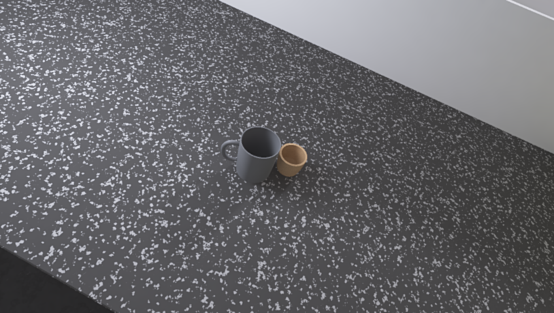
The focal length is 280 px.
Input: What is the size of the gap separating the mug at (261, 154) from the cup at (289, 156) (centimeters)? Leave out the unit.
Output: 1.1
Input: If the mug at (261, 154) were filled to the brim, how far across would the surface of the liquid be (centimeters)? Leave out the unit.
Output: 8.6
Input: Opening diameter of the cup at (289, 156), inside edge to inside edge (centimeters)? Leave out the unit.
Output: 6.0
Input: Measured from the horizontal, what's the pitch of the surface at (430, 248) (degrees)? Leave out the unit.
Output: 0
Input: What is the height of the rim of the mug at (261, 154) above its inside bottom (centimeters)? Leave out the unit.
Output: 10.1
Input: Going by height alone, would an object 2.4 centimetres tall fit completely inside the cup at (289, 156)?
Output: yes
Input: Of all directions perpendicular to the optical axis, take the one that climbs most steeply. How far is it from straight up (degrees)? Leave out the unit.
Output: 51
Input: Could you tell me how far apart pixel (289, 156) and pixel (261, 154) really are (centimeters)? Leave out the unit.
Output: 7.2
